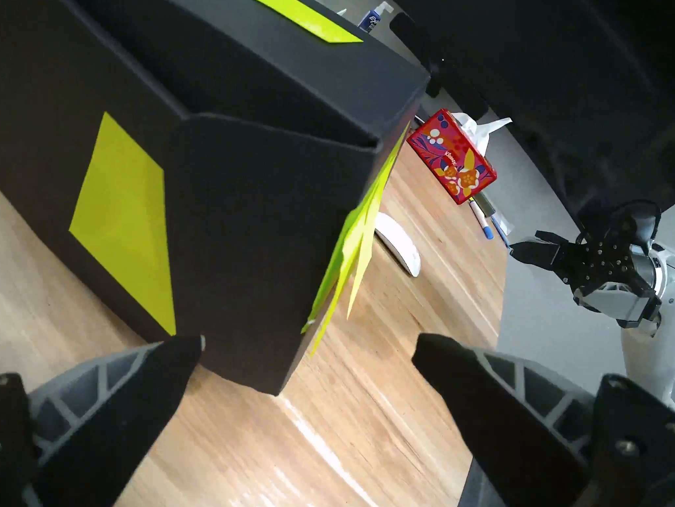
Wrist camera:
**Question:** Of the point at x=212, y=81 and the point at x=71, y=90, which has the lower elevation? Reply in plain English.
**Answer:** Of the point at x=212, y=81 and the point at x=71, y=90, the point at x=71, y=90 is lower.

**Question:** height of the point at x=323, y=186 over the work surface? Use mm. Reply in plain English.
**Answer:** The point at x=323, y=186 is 172 mm above the work surface.

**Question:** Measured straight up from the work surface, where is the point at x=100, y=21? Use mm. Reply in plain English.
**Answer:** Measured up from the work surface, the point at x=100, y=21 is at 154 mm.

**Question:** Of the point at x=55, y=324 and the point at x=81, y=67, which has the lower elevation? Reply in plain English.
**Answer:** The one that's lower is the point at x=55, y=324.

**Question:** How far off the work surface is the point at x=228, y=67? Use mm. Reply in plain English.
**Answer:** Relative to the work surface, the height of the point at x=228, y=67 is 173 mm.

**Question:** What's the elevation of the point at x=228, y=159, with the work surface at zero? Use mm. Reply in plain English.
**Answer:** Measured up from the work surface, the point at x=228, y=159 is at 159 mm.

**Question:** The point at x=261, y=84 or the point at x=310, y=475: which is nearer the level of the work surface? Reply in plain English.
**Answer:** Of the point at x=261, y=84 and the point at x=310, y=475, the point at x=310, y=475 is lower.

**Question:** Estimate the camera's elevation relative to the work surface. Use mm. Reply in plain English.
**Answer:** The lens's height over the work surface is 217 mm.

